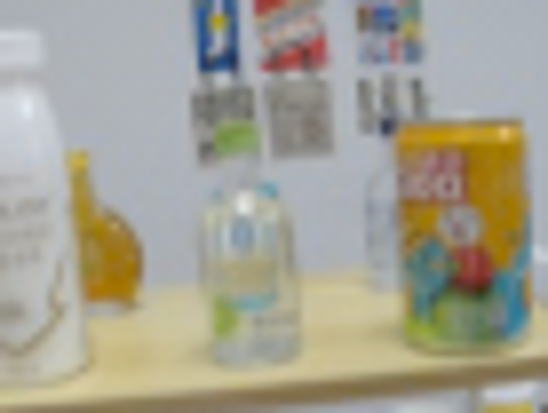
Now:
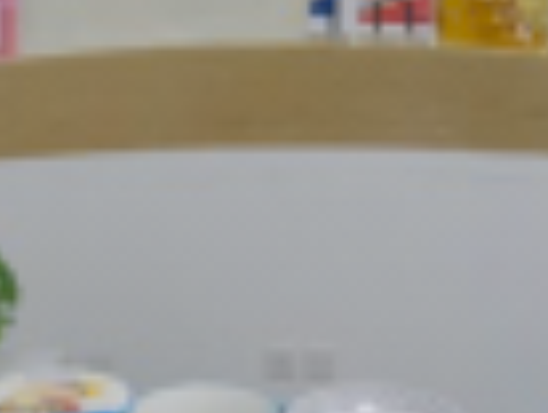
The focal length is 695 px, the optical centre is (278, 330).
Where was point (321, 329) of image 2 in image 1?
hidden
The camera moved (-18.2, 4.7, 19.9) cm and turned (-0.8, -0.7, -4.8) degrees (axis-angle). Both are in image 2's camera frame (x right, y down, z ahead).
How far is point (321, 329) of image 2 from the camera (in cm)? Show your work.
Same point in image 1: hidden, so can't triangulate
Depth by eye ≈ 199.6 cm
